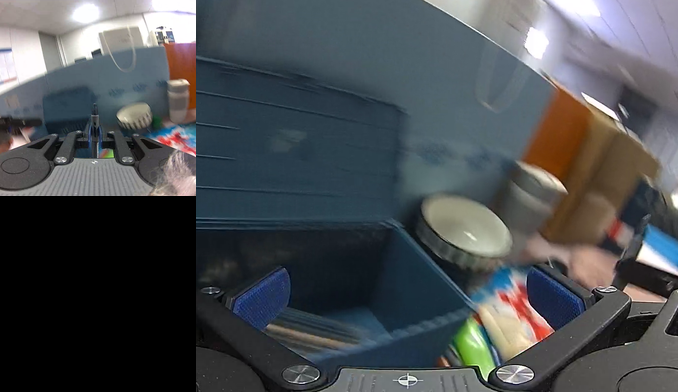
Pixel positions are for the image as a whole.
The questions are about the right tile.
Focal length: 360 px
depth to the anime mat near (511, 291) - 49 centimeters
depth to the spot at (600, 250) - 72 centimeters
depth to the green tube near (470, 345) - 33 centimeters
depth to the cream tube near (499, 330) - 36 centimeters
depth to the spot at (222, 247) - 21 centimeters
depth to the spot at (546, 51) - 543 centimeters
